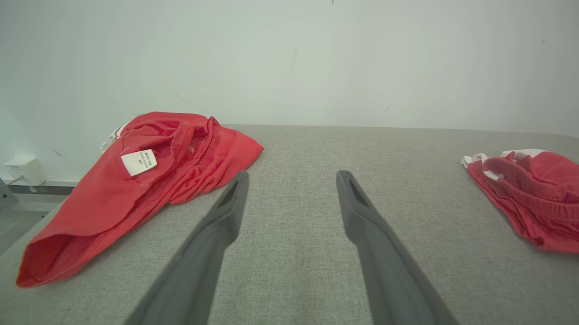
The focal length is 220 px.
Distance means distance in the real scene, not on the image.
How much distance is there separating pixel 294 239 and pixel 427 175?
21.1 centimetres

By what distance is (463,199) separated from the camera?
259mm

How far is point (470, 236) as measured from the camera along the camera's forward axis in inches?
8.57

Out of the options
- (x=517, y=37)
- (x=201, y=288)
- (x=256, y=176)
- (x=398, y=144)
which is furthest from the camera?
(x=517, y=37)

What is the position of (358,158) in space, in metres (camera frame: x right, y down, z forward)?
(0.105, -0.020, 0.334)

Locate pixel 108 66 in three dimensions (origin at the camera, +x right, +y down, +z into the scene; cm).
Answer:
(-48.3, -28.0, 55.5)

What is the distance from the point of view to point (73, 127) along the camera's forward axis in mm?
637

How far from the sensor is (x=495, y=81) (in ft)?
1.884

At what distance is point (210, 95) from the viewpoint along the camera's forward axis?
23.46 inches

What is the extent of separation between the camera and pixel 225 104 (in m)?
0.609

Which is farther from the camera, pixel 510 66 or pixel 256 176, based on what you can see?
pixel 510 66

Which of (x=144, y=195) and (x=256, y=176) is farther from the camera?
(x=256, y=176)

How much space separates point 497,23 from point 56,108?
1.229 meters

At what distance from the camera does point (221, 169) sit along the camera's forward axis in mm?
274

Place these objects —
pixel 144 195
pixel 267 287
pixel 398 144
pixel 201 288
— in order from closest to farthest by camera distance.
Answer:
1. pixel 201 288
2. pixel 267 287
3. pixel 144 195
4. pixel 398 144

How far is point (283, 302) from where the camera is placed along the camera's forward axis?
17.4cm

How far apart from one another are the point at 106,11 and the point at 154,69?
0.525 feet

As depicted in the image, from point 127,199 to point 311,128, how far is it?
334 millimetres

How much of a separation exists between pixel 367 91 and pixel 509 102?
43.0 centimetres

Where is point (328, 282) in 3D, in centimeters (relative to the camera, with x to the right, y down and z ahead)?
(3.3, 9.6, 18.5)

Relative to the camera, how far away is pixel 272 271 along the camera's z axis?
19.2 cm

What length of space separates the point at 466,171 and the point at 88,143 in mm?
968

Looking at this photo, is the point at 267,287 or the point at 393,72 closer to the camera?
the point at 267,287
